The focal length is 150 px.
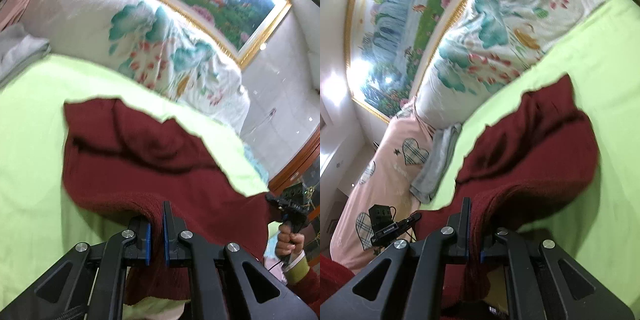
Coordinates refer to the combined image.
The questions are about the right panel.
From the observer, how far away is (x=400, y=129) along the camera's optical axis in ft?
3.047

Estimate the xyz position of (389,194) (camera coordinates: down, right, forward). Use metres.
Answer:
(0.194, -0.504, 0.732)

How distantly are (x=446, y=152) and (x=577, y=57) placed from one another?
2.486 ft

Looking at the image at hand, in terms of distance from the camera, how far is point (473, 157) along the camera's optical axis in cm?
45.8

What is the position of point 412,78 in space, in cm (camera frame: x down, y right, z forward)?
(-65.3, -52.5, 99.8)

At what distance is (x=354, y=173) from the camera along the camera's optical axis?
238.4 cm

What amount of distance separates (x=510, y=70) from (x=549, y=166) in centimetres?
51.3

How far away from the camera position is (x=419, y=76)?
3.189 ft

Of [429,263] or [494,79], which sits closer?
[429,263]

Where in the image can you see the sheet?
[623,123]

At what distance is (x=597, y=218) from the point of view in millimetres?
115

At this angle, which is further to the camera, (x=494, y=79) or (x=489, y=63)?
(x=494, y=79)

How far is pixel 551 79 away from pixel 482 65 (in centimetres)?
34.3

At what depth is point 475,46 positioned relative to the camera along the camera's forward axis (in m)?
0.511

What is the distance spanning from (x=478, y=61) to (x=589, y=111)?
52.9cm

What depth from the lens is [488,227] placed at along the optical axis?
8.7 cm

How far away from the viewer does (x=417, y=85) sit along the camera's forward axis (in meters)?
1.050
